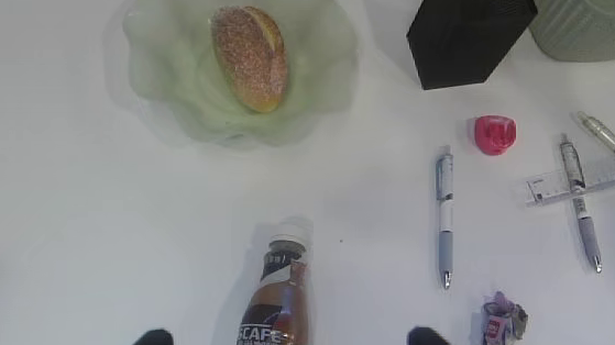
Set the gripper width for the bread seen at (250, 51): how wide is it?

~6.4 cm.

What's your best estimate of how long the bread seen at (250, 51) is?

~9.8 cm.

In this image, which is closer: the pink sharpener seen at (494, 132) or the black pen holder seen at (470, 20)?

The black pen holder.

